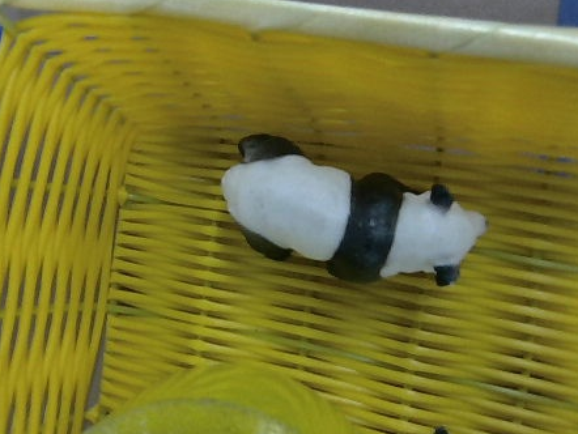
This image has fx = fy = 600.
**Work out how far the point at <445, 339> is from the camera's viewpoint. I need it in cm. Leave out the unit.**
21.2

**Find the depth of the point at <311, 362>. I need it in cm. Leave out the unit.**
21.8

**Range to the point at <413, 238>? I need it in cm. Leave out the unit.**
17.7

**What's the distance to the point at <85, 160> from the camera position? I need it in cm. Leave out the unit.**
21.6

**Work out how far the point at <472, 192> is from the camera's viewpoint. I need it in cm. Leave out the unit.**
21.2

**From where this photo was taken, how far away is the point at <283, 127>? I need it in cm. Leave out the unit.**
21.9

**In this picture, how far from the camera is the point at <447, 251>? I need it in cm. Leave out the unit.**
18.0

**The point at <472, 192> from the point at <413, 238>, distance? I need it in cm. Leave out the unit.**
4.7

